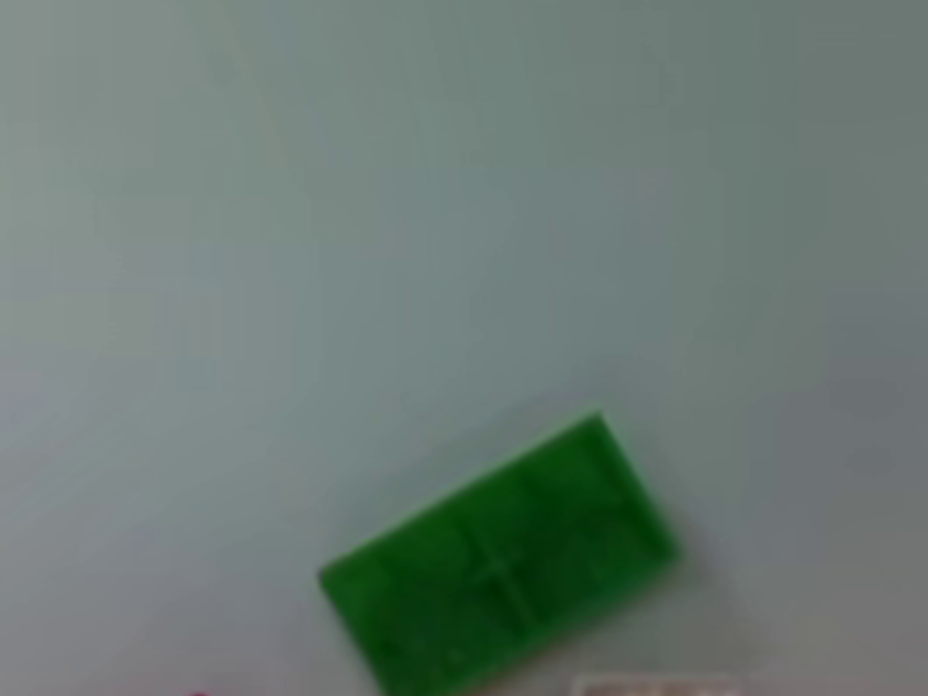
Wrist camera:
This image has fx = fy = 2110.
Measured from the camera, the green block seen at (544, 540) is 20.8 cm away.
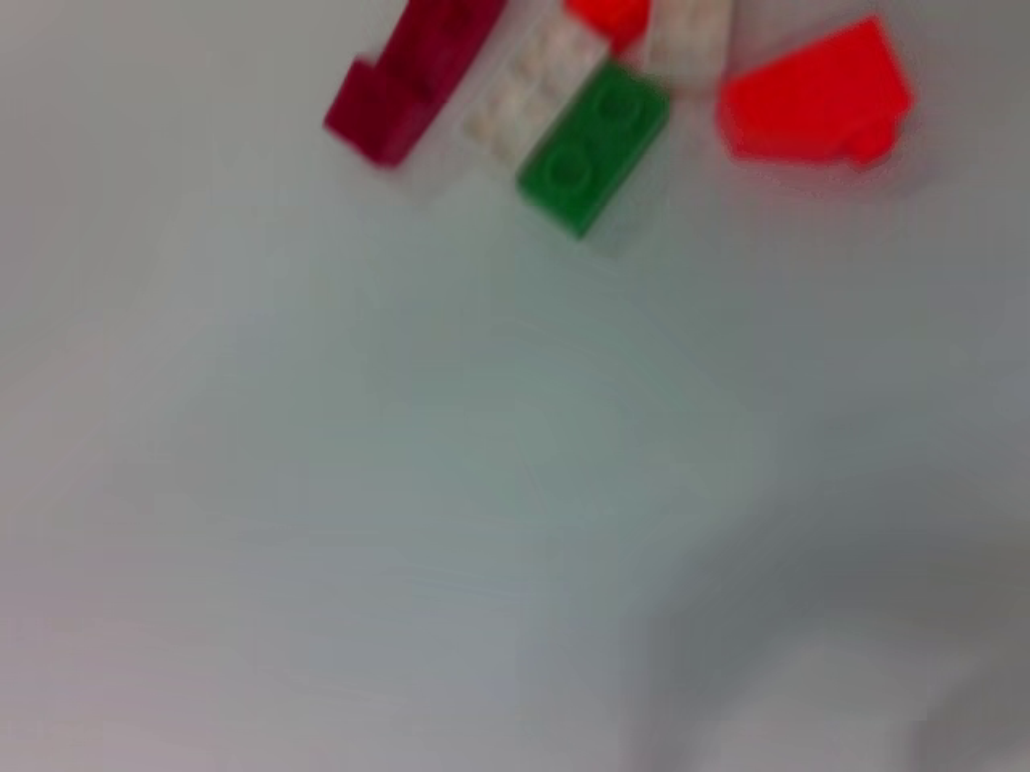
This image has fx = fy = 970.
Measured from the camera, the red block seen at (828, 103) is 18.9 cm away.
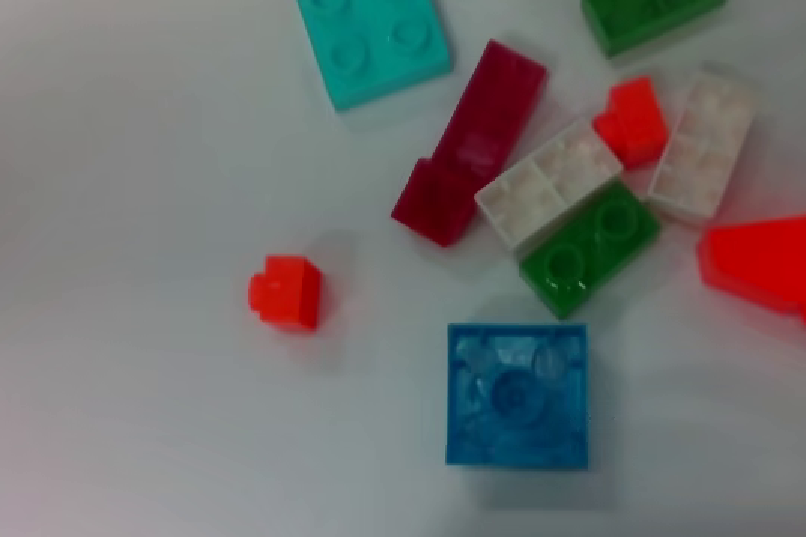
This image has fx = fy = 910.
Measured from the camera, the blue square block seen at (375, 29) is 22.2 cm away.
